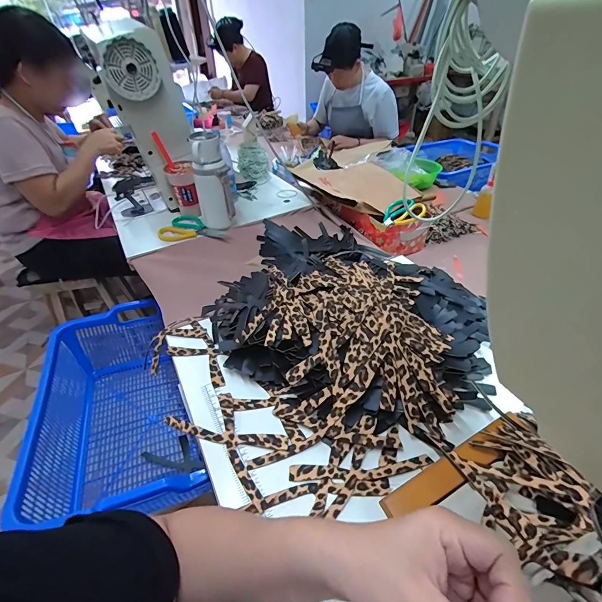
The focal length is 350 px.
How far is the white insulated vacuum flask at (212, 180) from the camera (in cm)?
86.0
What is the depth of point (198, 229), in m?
0.901
